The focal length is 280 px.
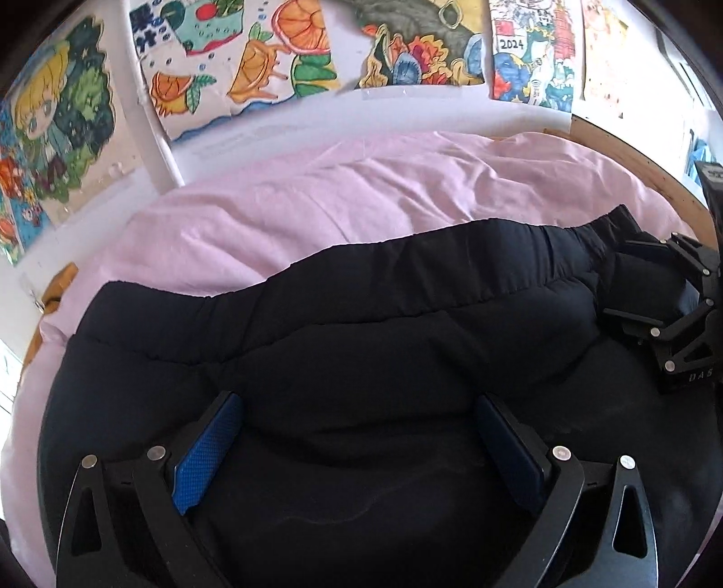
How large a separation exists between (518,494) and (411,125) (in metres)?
0.477

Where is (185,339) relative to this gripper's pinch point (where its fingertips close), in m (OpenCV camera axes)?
(-0.093, -0.020, 0.001)

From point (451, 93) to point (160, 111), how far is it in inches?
17.80

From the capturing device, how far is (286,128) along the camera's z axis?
1.103ft

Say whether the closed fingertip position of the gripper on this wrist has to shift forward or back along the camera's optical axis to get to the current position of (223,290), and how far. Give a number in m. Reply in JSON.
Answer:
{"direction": "forward", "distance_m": 0.063}

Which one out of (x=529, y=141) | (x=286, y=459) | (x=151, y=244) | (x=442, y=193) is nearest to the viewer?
(x=286, y=459)

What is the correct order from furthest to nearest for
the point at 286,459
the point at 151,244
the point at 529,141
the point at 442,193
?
the point at 529,141, the point at 442,193, the point at 151,244, the point at 286,459

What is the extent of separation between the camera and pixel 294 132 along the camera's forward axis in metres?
0.344

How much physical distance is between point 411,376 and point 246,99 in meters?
0.404

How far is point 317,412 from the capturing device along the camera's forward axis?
100 millimetres

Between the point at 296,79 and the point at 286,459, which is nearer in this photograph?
the point at 286,459

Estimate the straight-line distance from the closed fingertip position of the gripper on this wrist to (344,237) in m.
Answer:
0.133

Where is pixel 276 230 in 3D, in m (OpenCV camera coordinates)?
(-0.066, -0.068, 0.220)

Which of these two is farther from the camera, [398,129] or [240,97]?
[398,129]

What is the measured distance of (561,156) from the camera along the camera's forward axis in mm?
268

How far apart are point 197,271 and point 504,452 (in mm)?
230

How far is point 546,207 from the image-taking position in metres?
0.237

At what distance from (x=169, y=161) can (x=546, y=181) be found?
527 millimetres

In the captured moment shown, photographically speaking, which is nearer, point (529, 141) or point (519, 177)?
point (519, 177)

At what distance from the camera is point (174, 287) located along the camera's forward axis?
19.0cm

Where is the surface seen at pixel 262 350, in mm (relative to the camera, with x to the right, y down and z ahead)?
(-40, 16, 115)

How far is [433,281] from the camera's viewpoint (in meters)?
0.118

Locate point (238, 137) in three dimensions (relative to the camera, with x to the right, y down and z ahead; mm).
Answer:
(-173, -255, 324)

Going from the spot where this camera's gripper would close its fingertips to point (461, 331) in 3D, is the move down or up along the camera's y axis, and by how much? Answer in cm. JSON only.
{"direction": "up", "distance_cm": 2.7}

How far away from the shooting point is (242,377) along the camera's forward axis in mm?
112

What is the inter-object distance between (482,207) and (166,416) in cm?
30.5

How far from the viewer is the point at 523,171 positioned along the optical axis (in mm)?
274
